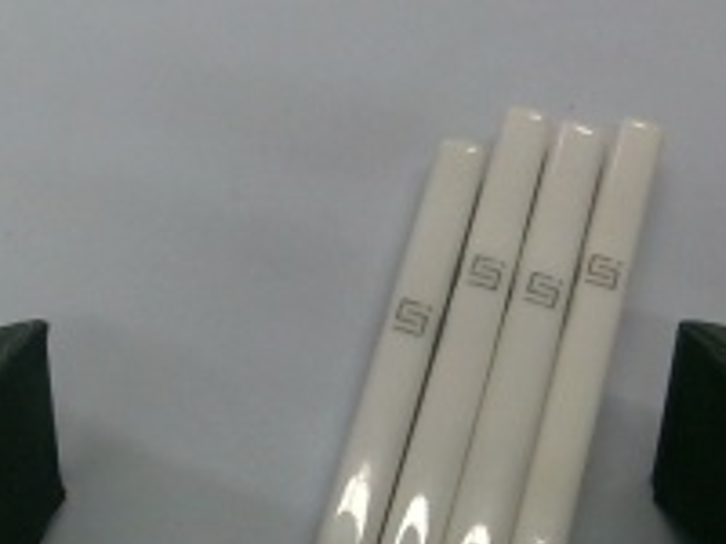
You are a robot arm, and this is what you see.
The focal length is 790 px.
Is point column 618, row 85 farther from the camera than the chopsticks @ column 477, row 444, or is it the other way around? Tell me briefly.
Point column 618, row 85 is the farther one.

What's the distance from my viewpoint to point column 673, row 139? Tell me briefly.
Maybe 0.14 meters.

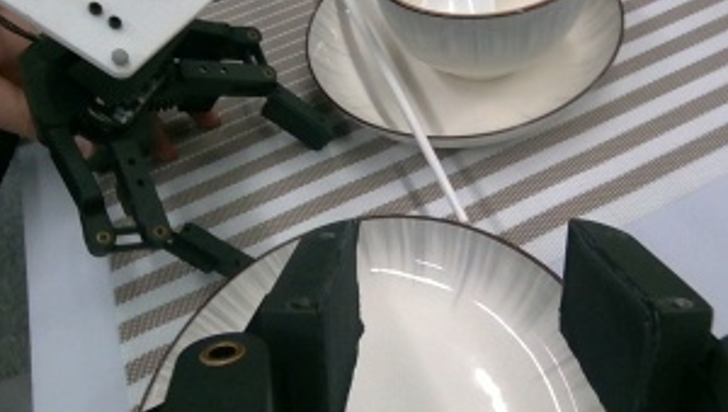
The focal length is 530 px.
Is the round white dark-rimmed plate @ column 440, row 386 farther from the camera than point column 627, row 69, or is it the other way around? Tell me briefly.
Point column 627, row 69 is the farther one.

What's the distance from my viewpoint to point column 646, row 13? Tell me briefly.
Maybe 0.32 meters.

